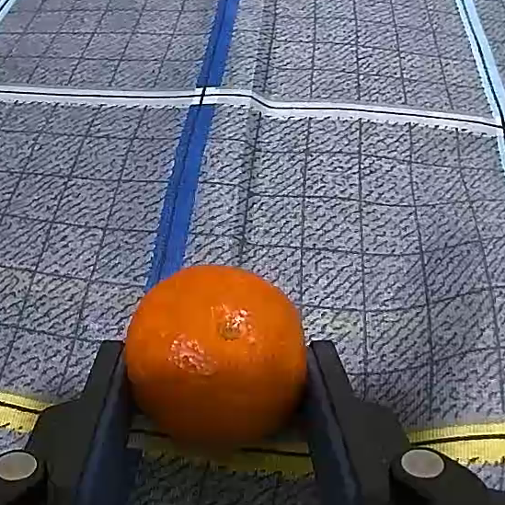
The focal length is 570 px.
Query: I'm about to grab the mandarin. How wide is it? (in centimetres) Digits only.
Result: 3.5
